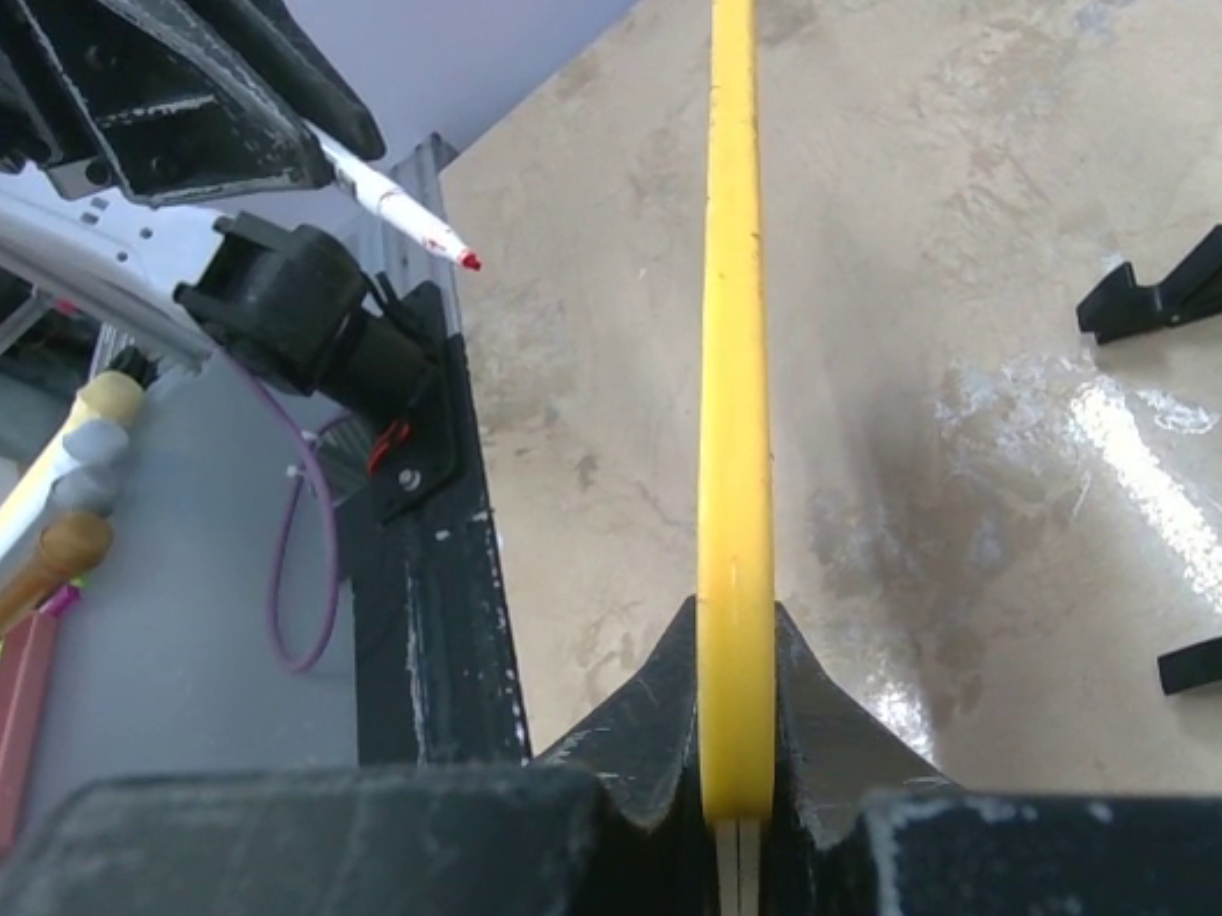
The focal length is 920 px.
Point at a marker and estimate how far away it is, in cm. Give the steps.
Position in the image: (376, 193)
Endpoints: (324, 156), (481, 267)
Apparent span = √((481 - 324)² + (267 - 156)²) = 192 px
Real span ≈ 4.9 cm
Distance = focal length × real span / apparent span = 920 × 4.9 / 192 = 23.5 cm
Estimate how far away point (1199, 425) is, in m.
0.342
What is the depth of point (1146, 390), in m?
0.359
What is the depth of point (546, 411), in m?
0.553
